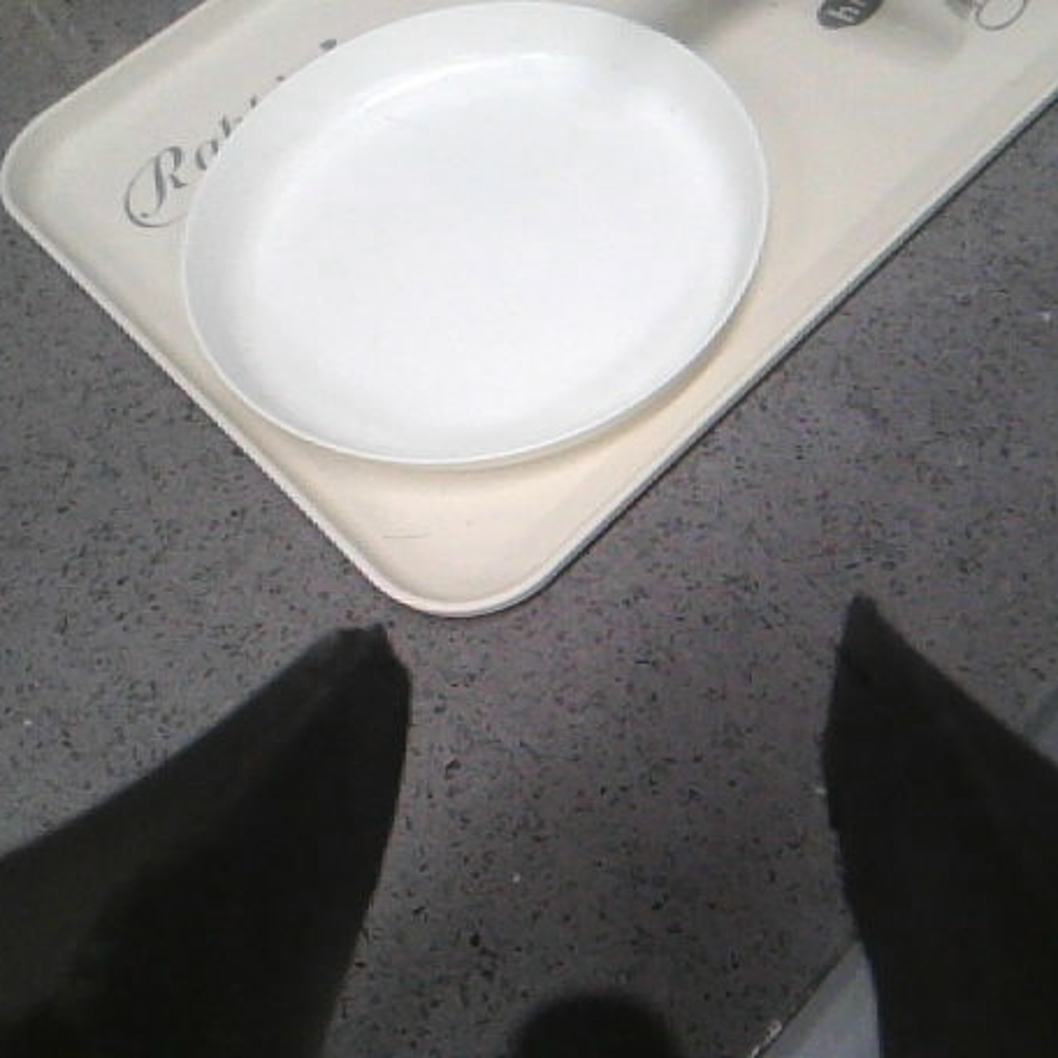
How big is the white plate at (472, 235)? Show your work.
Actual size ~ 18.2 cm
Edges: (187, 292), (765, 177)
Size in pixels = sqrt((765 - 187)**2 + (292 - 177)**2) = 589 px
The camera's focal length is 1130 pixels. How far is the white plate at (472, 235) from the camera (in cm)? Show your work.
Depth = focal length * actual size / size in pixels = 1130 * 18.2 / 589 = 34.9 cm
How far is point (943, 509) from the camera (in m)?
0.309
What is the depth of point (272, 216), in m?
0.382
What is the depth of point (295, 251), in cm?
37.6
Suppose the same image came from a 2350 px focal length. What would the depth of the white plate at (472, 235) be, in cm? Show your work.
Depth = focal length * actual size / size in pixels = 2350 * 18.2 / 589 = 72.6 cm
